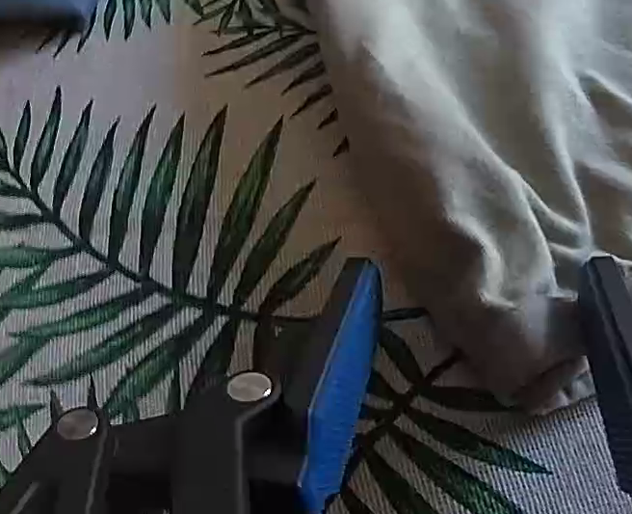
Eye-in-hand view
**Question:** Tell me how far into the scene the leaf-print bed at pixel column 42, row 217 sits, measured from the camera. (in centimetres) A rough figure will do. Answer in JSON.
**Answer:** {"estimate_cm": 16}

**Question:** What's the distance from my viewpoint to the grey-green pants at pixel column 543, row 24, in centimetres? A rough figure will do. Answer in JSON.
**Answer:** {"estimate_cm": 16}

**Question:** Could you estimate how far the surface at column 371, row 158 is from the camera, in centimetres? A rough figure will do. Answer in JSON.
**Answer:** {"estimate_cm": 15}

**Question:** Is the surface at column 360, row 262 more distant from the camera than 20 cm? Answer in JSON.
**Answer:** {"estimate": false}

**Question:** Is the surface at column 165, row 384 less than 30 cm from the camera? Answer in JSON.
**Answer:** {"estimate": true}

